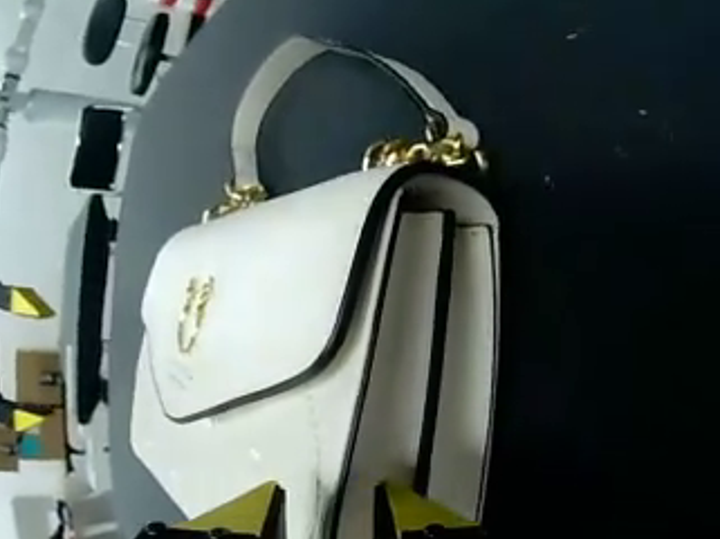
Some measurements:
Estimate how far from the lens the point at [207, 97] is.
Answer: 390 mm
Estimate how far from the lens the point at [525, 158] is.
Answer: 135 mm
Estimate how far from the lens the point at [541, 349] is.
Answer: 123 mm
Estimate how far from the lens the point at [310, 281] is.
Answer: 129 mm
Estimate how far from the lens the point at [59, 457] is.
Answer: 2150 mm
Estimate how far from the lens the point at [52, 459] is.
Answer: 2118 mm
